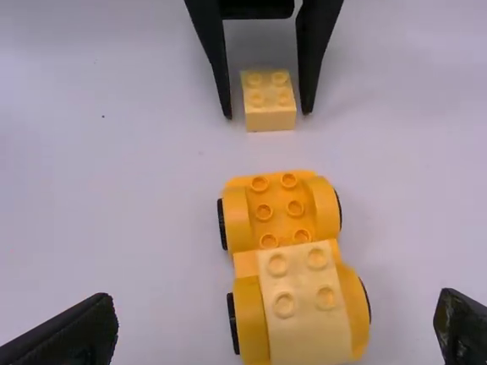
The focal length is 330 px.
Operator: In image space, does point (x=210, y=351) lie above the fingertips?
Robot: no
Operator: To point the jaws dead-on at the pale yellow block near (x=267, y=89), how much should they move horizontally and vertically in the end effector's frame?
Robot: left 4 mm, then up 38 mm
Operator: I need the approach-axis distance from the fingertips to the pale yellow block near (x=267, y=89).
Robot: 146 mm
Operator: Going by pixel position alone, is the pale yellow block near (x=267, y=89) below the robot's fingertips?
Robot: no
